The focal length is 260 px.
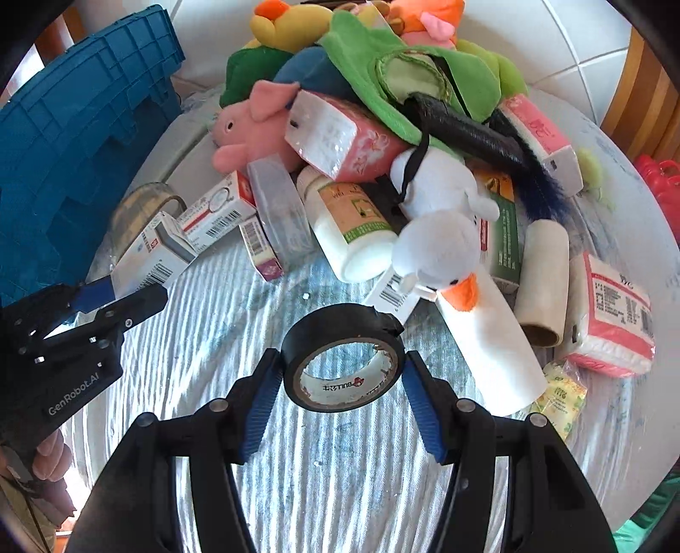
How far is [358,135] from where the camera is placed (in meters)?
0.156

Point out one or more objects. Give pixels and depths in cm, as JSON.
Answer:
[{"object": "duck toy", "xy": [438, 251], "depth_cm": 12.9}, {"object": "black tape roll", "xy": [342, 340], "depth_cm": 10.2}, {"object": "paper tube", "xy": [544, 285], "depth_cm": 15.1}]

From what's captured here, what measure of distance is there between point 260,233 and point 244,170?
3.20 inches

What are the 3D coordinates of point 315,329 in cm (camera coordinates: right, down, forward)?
(-1.0, 1.7, 10.6)

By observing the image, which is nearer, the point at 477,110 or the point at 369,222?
the point at 369,222

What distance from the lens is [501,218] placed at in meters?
0.201

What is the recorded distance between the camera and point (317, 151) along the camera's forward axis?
187mm

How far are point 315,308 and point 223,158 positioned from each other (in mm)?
171

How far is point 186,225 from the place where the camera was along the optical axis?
0.213m

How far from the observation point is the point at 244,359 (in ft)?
0.646

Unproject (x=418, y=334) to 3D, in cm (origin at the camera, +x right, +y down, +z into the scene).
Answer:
(6.0, 3.5, 19.0)

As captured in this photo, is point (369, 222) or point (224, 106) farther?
point (224, 106)

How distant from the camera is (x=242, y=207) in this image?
0.663 feet

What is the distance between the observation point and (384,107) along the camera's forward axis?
0.150 m

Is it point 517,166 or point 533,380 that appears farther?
point 517,166

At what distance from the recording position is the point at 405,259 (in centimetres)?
14.3

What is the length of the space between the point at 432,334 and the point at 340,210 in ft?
0.378

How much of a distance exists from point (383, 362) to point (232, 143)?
246 millimetres
